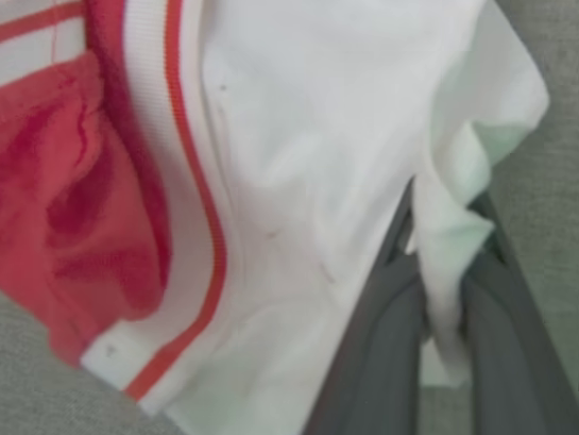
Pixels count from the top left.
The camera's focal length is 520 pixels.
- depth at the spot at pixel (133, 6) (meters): 0.122
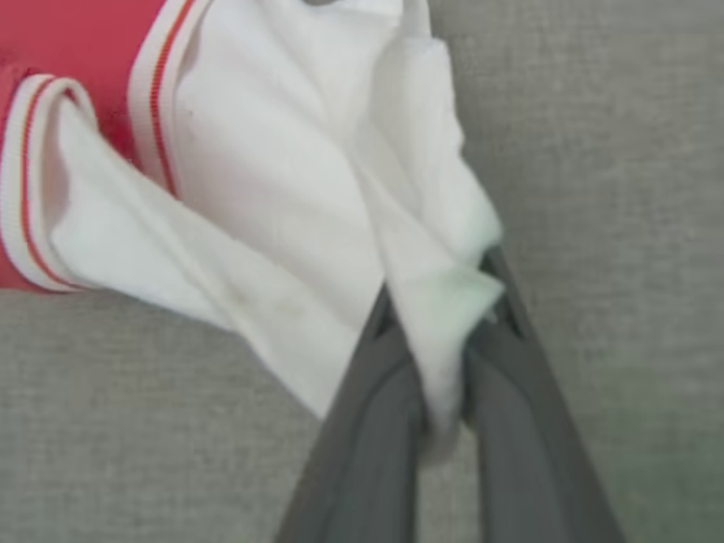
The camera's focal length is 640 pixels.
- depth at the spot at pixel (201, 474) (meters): 0.155
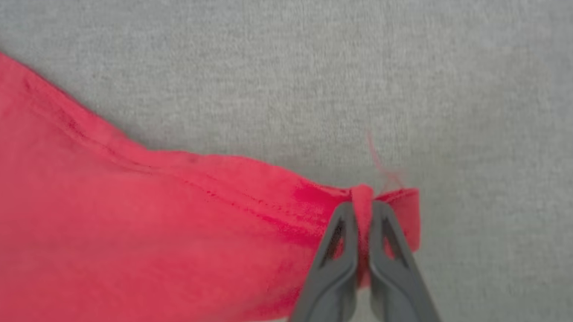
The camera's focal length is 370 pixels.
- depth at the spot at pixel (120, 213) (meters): 0.189
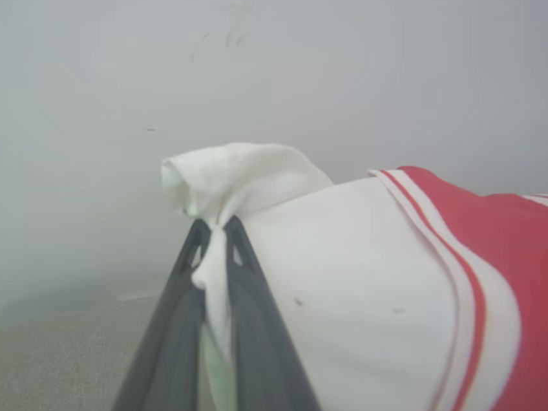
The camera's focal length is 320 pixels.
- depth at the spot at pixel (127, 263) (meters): 0.479
